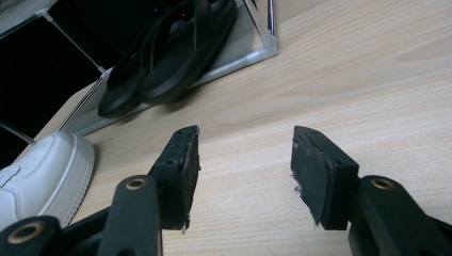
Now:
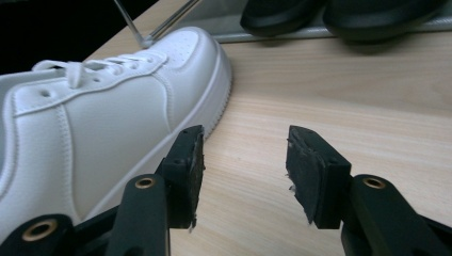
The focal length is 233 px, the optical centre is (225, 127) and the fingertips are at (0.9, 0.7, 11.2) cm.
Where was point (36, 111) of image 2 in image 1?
out of view
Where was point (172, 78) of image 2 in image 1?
[21, 184]
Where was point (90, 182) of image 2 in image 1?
out of view
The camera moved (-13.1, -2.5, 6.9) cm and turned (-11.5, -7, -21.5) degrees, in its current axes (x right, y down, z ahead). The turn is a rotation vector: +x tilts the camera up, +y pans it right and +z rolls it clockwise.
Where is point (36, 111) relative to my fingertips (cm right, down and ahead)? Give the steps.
Match in image 1: out of view, so can't triangulate
Estimated depth: about 12.2 cm
Right of the camera = (x - centre x) * depth / focal length = (36 - 225) * 12.2 / 233 = -9.9 cm
Down from the camera = (y - centre y) * depth / focal length = (111 - 127) * 12.2 / 233 = -0.8 cm
From the fingertips = (right, down, depth) - fingertips = (-9.9, -0.8, 12.2) - (0.9, 0.7, 11.2) = (-10.8, -1.5, 1.0) cm
Between the fingers? no
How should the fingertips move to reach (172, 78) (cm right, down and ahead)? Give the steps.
Match in image 1: (21, 184)
Lens distortion: small
Corrected for the turn = (21, 184) rotated by (11.5, 7, 21.5) degrees = (68, 68)
Shift in x = 68 - 172 = -104 px
Pixels from centre = 68 - 225 = -157 px
Depth = (focal length * move right - pixels from centre * move ahead) / shift = (233 * (-13.1) - (-157) * 6.9) / (-104) = (-3052.3 - (-1083.3)) / (-104) = -1969 / (-104) = 18.9 cm
Right of the camera = (x - centre x) * depth / focal length = (172 - 225) * 18.9 / 233 = -4.3 cm
Down from the camera = (y - centre y) * depth / focal length = (78 - 127) * 18.9 / 233 = -4.0 cm
From the fingertips = (right, down, depth) - fingertips = (-4.3, -4.0, 18.9) - (0.9, 0.7, 11.2) = (-5.2, -4.7, 7.7) cm
Between the fingers? no
